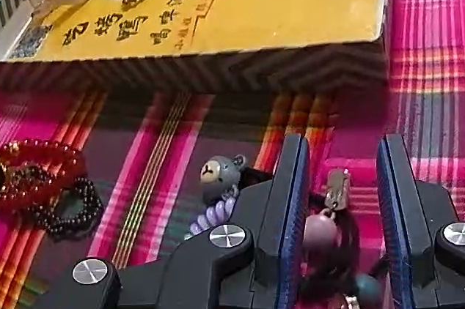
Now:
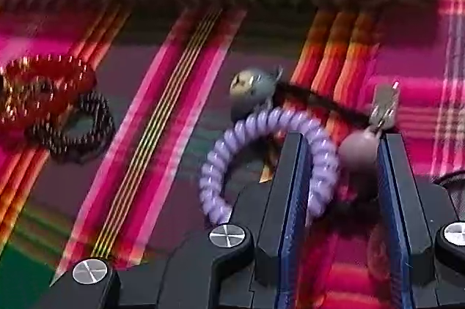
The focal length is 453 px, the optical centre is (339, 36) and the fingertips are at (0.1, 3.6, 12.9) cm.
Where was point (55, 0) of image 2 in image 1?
[37, 83]
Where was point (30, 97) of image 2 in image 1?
[22, 181]
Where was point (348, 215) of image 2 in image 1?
[308, 288]
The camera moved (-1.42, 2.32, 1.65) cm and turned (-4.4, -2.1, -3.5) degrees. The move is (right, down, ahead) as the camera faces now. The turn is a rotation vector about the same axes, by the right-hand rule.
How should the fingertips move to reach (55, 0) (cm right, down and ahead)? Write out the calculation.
Same point in image 1: (37, 83)
Lens distortion: too large to triangulate
Depth by eye ≈ 24.7 cm
Right of the camera ≈ -18.1 cm
Down from the camera ≈ -2.3 cm
Offset = (right, down, depth) - fingertips = (-18.1, -2.3, 24.7) - (0.1, 3.6, 12.9) = (-18.2, -5.9, 11.8) cm
Would closing now pinch that exact spot? no
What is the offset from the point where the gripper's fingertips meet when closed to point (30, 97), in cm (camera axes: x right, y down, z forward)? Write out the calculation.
Same point in image 1: (22, 181)
Lens distortion: too large to triangulate
Depth by eye ≈ 19.6 cm
Right of the camera ≈ -16.3 cm
Down from the camera ≈ 3.2 cm
Offset = (right, down, depth) - fingertips = (-16.3, 3.2, 19.6) - (0.1, 3.6, 12.9) = (-16.4, -0.4, 6.7) cm
Would closing now pinch that exact spot? no
